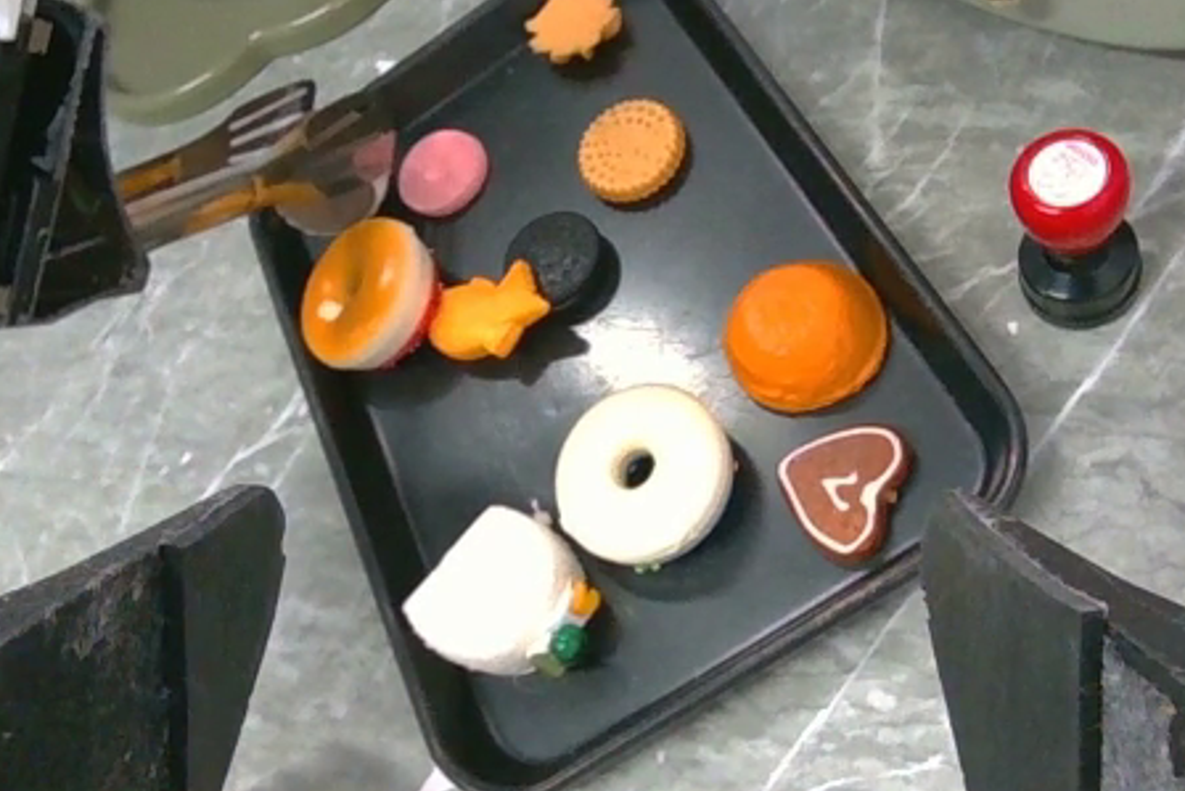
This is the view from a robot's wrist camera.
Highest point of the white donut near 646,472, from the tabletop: 0.028 m
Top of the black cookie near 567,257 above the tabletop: 0.017 m
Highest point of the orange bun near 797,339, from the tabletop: 0.025 m
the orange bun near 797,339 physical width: 0.060 m
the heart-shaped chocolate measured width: 0.044 m
